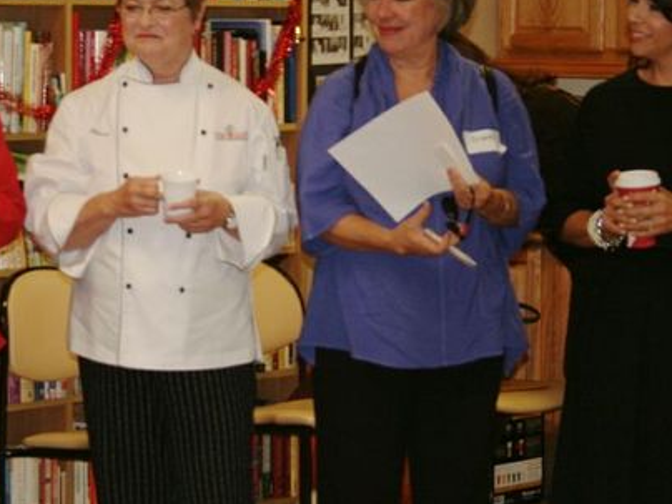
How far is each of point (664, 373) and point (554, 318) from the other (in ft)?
8.59

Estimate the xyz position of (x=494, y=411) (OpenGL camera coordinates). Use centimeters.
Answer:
(30, -30, -388)

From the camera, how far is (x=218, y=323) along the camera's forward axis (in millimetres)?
3792

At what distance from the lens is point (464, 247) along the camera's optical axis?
12.5 ft

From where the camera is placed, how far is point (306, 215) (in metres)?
3.81

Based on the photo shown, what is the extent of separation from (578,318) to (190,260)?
79 centimetres

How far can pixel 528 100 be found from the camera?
194 inches

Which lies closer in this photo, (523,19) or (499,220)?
(499,220)

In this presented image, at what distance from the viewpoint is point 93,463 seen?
12.7 ft

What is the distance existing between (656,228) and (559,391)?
2032mm

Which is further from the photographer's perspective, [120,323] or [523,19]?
[523,19]

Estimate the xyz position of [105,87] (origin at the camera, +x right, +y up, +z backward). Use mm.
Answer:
(-437, 313, -3843)

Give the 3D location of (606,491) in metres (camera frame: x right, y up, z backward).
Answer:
(0.52, -0.46, -3.94)

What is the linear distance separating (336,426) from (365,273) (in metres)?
0.29

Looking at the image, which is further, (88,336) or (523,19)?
(523,19)

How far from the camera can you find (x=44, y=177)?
3829mm

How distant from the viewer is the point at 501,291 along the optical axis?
3856 millimetres

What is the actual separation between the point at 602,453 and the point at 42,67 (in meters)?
2.09

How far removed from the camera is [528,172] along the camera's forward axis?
3919 mm

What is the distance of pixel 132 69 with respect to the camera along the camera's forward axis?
151 inches

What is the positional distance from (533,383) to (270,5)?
1.32m
